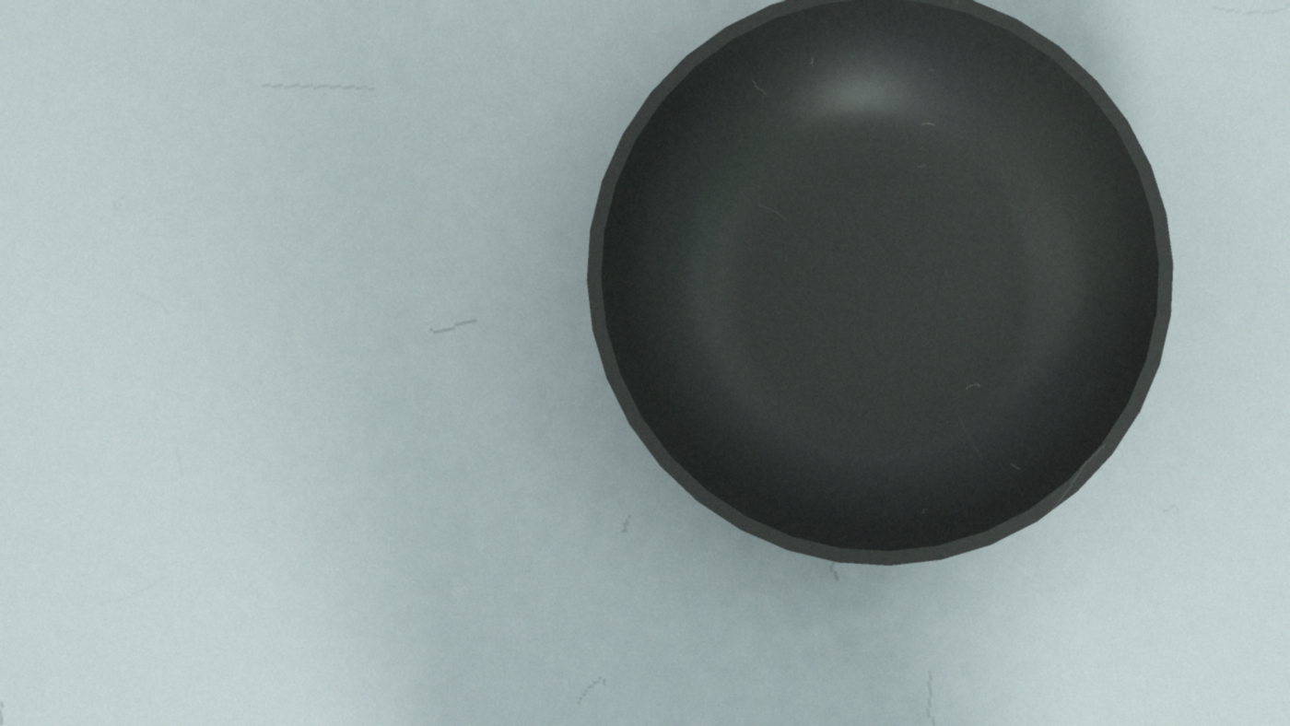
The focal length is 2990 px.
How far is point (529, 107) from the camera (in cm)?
65.6
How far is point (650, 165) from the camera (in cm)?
63.4
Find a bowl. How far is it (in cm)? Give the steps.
Pixel: (880, 276)
Opposite edges: (587, 282), (1172, 282)
Size in pixels = 1172 - 587 = 585 px
Physical size ≈ 12.2 cm
Distance = focal length × physical size / size in pixels = 2990 × 12.2 / 585 = 62.4 cm
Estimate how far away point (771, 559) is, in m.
0.645
